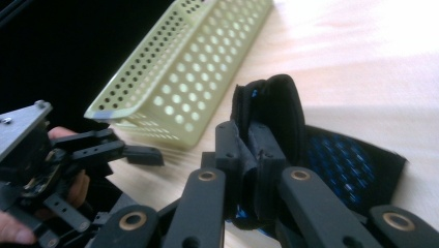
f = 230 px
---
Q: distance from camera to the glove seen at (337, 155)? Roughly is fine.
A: 126 mm
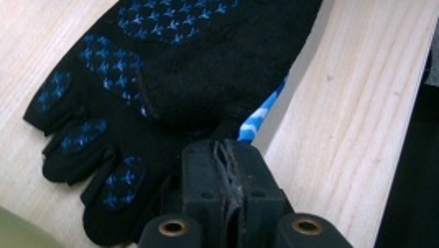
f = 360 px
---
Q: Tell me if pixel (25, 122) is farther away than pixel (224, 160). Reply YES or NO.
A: YES
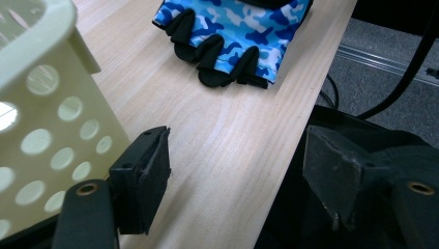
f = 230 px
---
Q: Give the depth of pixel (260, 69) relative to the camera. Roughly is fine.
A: 149 mm
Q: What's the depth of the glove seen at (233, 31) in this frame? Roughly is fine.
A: 152 mm
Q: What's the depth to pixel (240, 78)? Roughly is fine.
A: 154 mm
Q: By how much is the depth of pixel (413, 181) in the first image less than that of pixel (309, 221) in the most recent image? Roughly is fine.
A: 103 mm
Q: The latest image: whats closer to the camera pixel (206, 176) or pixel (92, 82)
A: Pixel (92, 82)
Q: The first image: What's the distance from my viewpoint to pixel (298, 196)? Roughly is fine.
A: 62 mm
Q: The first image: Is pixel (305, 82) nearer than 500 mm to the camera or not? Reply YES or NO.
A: YES
